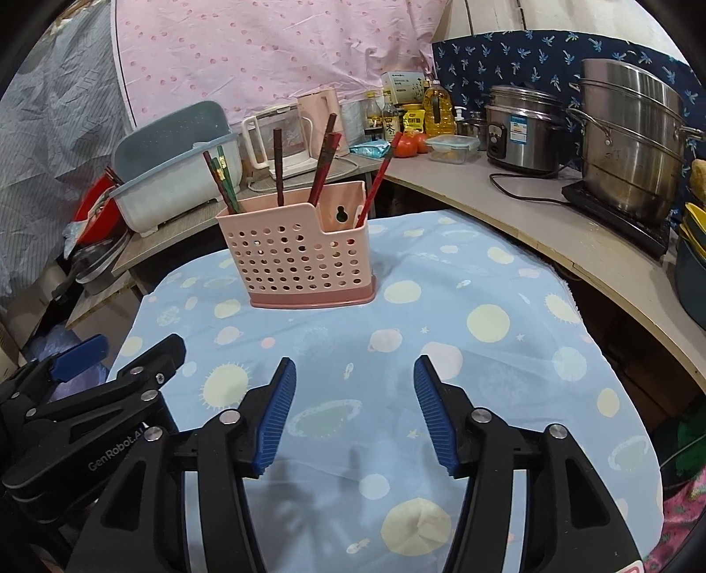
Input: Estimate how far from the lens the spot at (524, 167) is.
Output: 602 millimeters
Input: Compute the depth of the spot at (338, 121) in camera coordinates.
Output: 718 millimeters
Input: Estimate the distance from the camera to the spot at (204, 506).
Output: 39 millimeters
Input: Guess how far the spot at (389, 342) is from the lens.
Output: 303 millimeters
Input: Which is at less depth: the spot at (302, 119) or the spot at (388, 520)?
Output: the spot at (388, 520)
